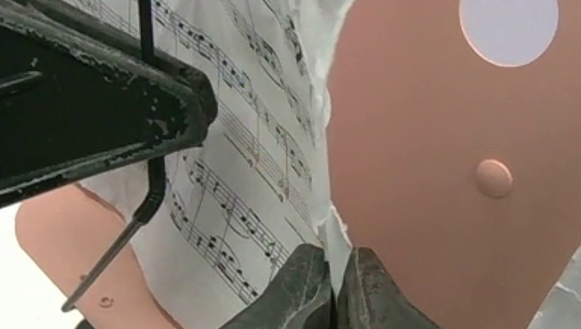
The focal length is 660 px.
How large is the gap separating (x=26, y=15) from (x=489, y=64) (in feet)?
0.311

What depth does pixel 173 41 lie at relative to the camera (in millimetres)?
182

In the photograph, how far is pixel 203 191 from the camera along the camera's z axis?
0.193m

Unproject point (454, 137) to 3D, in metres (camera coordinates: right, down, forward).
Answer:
(0.034, -0.006, 0.133)

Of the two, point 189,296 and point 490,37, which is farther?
point 189,296

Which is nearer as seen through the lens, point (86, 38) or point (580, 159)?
point (580, 159)

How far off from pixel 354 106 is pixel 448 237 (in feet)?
0.119

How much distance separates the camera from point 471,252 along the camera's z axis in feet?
0.455

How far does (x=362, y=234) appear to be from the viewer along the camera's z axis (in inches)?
6.30

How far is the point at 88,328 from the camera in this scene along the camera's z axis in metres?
0.701

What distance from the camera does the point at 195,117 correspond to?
151 millimetres

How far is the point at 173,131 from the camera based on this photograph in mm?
151

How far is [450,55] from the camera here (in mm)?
128

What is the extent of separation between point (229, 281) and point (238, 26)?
0.080 metres

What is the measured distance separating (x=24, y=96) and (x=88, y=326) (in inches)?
23.76

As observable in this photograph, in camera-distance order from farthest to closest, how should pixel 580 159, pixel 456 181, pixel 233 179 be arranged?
pixel 233 179 > pixel 456 181 > pixel 580 159

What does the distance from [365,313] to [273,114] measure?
67 millimetres

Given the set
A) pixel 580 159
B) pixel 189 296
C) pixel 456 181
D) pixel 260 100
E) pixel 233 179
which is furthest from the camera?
pixel 189 296

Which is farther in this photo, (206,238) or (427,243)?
(206,238)

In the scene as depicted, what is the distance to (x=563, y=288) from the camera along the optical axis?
11.7 cm

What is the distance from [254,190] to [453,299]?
5.9 centimetres

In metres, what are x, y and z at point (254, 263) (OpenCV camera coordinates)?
(-0.010, 0.028, 0.186)

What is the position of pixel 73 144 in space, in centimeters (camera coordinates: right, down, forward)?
(-4.8, -0.4, 15.1)
